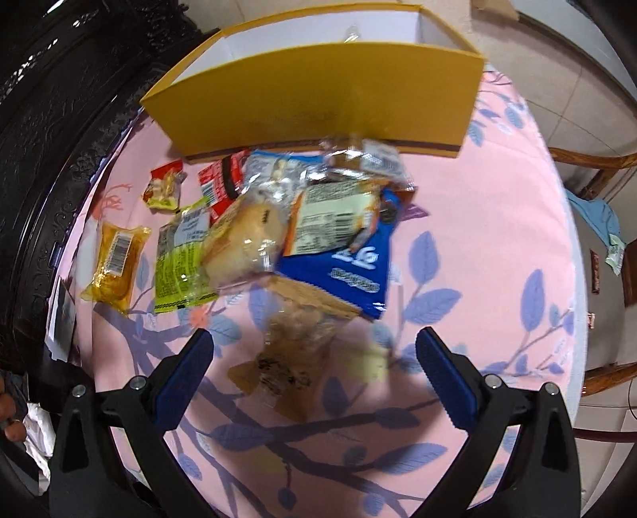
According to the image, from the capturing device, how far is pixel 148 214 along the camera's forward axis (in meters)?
0.263

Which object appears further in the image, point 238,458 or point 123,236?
point 123,236

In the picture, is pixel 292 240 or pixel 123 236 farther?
pixel 123 236

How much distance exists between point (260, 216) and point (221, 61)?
1.097 ft

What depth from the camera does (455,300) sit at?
0.165 m

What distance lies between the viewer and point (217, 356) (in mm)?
184

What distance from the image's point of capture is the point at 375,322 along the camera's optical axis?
0.563 feet

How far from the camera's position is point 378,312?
0.515 ft

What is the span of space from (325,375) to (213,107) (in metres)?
0.254

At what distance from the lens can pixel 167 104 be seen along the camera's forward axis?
0.583 feet

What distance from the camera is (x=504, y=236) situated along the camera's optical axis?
0.172m

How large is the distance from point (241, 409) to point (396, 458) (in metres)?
0.128

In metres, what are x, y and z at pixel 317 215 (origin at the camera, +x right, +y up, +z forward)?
(0.001, 0.030, 0.158)

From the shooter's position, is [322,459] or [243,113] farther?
[243,113]

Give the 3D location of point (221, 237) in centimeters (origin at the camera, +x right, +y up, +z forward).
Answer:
(-6.3, 1.5, 15.6)

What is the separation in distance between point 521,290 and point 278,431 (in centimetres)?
23.0

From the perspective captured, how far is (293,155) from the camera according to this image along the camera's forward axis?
215 millimetres
